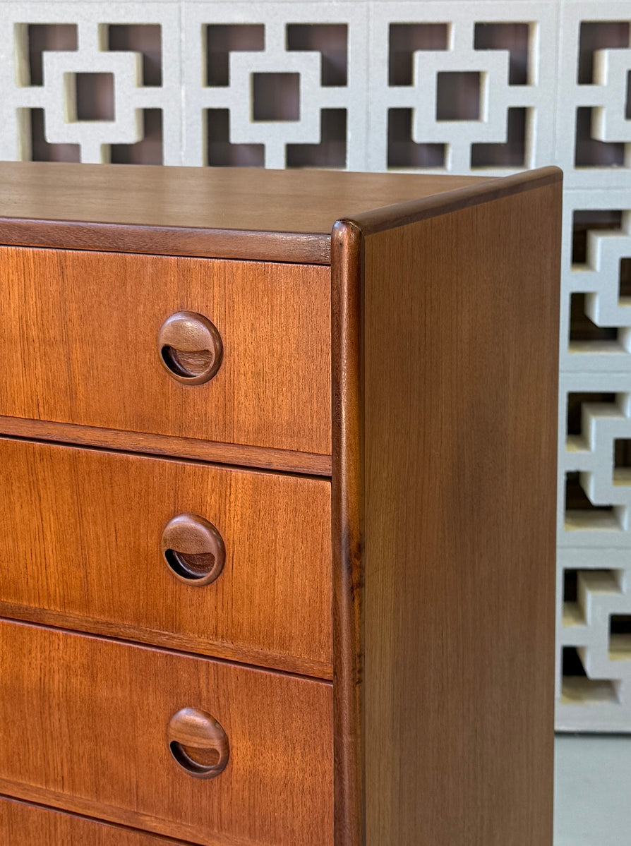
<question>how far away is the recessed wooden handle located at (193, 549) from the camera in this shot</question>
<answer>4.8 feet</answer>
<question>how far away is the round carved drawer pull located at (190, 348) from the camera in this shot</question>
<answer>4.7 feet</answer>
<question>how far away is pixel (50, 221) from the camera in this shot</question>
<answer>4.8 feet</answer>
<question>how far away is pixel (76, 454) from the camera in this shot</question>
<answer>5.0 feet</answer>
<question>how far away is pixel (217, 621) from the camera in this shot</question>
<answer>4.9 feet</answer>
<question>how far away is pixel (255, 681) from the camera in this shot</question>
<answer>4.9 feet</answer>
